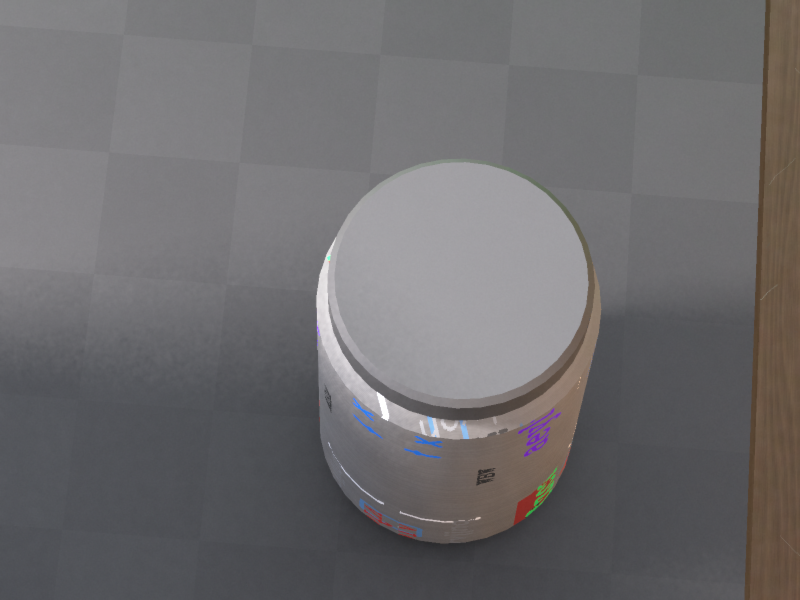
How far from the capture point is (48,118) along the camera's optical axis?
966mm

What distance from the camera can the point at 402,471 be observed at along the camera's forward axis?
33.35 inches

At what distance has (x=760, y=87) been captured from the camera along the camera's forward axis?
975mm

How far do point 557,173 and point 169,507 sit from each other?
174mm

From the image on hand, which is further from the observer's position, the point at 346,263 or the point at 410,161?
the point at 410,161

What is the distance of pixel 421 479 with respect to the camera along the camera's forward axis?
0.849 metres

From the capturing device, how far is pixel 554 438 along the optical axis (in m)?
0.849

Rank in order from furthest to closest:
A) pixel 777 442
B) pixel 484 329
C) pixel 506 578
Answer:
pixel 777 442 → pixel 506 578 → pixel 484 329

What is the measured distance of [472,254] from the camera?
807mm

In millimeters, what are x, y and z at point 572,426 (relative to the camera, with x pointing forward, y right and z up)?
(871, 53, -39)

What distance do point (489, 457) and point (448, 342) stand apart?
4.8 cm

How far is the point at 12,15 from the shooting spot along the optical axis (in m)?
0.980

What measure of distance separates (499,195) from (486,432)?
0.223ft

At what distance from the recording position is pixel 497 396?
792mm

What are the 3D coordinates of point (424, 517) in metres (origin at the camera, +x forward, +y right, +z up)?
(0.885, 0.008, -0.068)

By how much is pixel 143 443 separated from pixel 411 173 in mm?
163

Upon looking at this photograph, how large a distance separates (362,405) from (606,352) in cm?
15.0

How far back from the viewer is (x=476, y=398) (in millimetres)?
792

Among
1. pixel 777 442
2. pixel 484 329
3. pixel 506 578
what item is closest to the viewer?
pixel 484 329

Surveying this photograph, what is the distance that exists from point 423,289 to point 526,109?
0.183m

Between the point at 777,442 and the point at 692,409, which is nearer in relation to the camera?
the point at 692,409

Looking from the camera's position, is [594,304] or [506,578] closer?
[594,304]

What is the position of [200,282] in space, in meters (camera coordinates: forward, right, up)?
(0.946, -0.066, 0.006)
